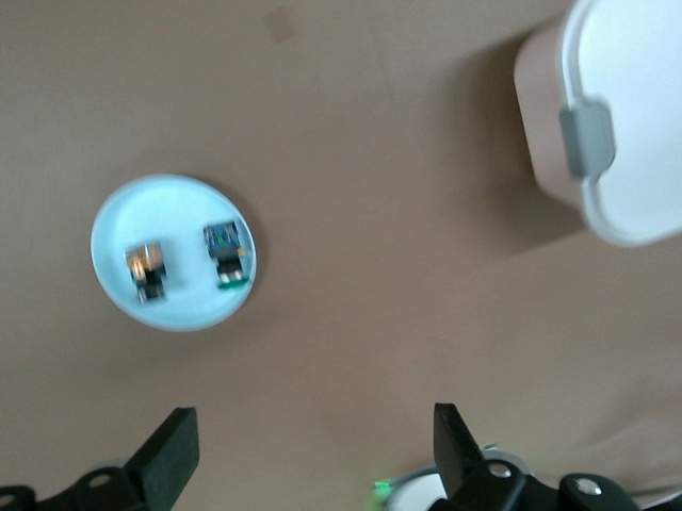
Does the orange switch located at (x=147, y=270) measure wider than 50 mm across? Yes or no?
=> no
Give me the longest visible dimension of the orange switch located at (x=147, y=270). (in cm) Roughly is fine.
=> 6 cm end to end.
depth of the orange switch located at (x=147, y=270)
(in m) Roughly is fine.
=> The depth is 0.46 m.
